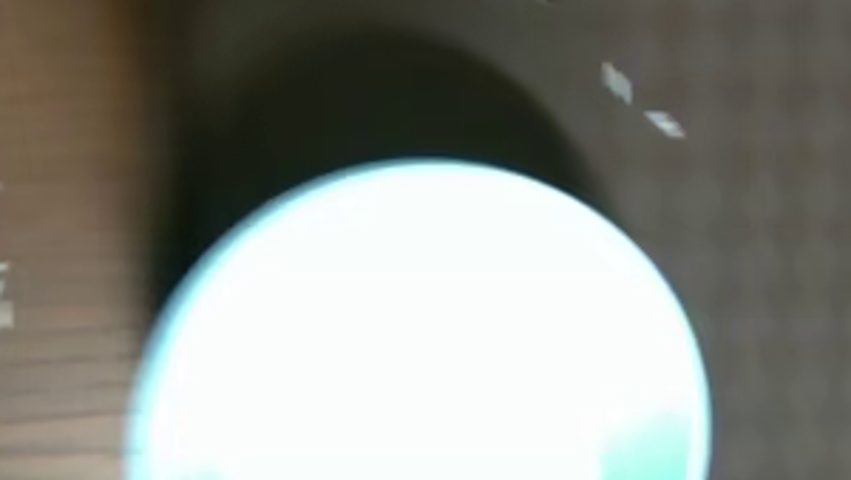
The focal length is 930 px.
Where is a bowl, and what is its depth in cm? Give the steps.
Pixel: (415, 271)
Edges: (129, 435), (710, 435)
Span in the image = 710 - 129 = 581 px
Physical span: about 12.1 cm
Distance = focal length * physical span / span in the image = 930 * 12.1 / 581 = 19.4 cm
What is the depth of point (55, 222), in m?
0.217
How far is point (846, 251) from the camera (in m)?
0.252
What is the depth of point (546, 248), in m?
0.192
